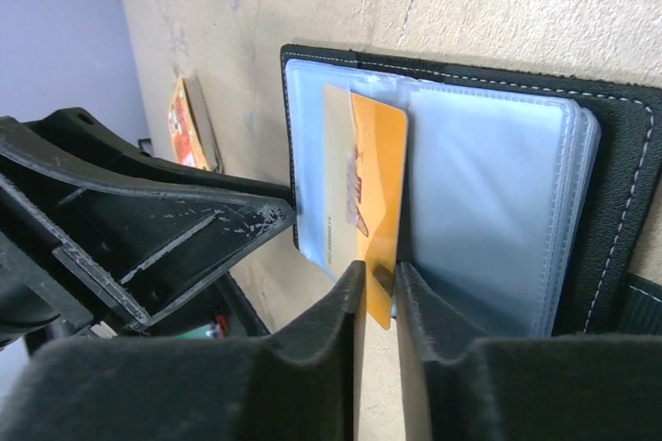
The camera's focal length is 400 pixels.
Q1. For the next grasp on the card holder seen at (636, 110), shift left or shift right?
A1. right

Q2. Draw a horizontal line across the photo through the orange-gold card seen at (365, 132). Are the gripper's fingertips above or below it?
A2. below

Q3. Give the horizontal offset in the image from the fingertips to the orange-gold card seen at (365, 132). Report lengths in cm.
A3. left: 0.5

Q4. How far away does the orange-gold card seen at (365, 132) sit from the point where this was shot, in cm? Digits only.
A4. 13.7

